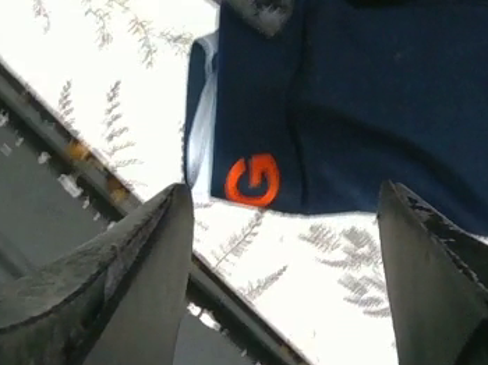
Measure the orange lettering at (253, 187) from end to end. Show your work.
Actual size ≈ 1.6 cm
Edge pixels: (253, 156), (253, 205)
Size in pixels = 205 − 156 = 49 px
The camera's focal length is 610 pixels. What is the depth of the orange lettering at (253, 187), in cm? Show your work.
Depth = focal length × actual size ÷ size in pixels = 610 × 1.6 ÷ 49 = 19.9 cm
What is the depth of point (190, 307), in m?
0.240
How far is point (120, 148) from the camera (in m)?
0.235
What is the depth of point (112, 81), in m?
0.231
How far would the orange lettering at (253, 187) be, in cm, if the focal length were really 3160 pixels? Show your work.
Depth = focal length × actual size ÷ size in pixels = 3160 × 1.6 ÷ 49 = 103.2 cm
